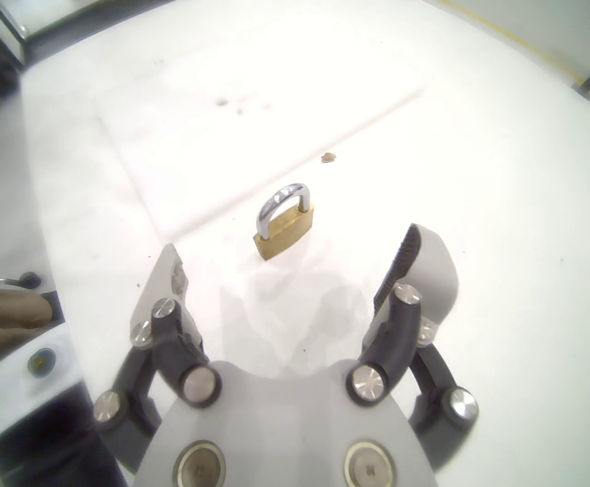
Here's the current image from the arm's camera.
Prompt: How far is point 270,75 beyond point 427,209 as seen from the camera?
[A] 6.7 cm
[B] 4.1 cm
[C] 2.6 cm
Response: A

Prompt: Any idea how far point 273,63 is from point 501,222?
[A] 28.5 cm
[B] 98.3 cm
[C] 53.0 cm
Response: A

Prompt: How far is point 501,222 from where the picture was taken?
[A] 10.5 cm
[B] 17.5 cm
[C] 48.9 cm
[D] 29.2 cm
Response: B

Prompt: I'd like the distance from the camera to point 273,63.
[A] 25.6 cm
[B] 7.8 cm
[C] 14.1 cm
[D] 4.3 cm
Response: A

